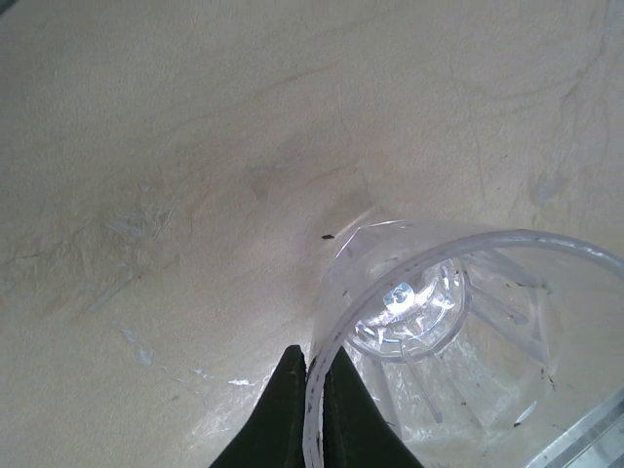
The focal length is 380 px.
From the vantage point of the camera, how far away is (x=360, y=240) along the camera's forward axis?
0.589ft

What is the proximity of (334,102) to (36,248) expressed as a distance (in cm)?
14.2

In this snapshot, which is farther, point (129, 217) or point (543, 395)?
point (543, 395)

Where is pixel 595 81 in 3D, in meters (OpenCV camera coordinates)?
(0.147, -0.077, 0.192)

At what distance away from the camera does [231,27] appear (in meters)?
0.161

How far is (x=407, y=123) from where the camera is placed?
178 mm

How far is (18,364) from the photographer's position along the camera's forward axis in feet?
0.523

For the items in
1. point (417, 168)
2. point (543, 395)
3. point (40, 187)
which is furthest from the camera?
point (543, 395)

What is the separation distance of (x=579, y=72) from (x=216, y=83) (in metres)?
0.180

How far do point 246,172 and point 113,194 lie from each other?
56 mm

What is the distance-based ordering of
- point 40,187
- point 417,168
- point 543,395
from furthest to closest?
1. point 543,395
2. point 417,168
3. point 40,187

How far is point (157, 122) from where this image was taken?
0.160 metres

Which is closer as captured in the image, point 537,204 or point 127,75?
point 127,75

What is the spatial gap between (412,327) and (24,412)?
177mm

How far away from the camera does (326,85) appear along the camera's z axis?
17.0 cm

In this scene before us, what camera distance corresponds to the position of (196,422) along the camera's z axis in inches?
6.89

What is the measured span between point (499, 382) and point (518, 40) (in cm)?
17.5

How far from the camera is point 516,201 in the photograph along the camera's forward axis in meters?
0.192

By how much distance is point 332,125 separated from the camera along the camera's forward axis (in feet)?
0.564

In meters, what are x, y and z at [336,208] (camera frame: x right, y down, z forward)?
(0.013, -0.011, 0.176)

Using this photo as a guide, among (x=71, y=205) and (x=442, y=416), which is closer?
(x=71, y=205)

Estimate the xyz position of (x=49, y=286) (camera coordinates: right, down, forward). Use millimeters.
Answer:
(-109, 23, 159)

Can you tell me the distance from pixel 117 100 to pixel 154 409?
5.34 inches
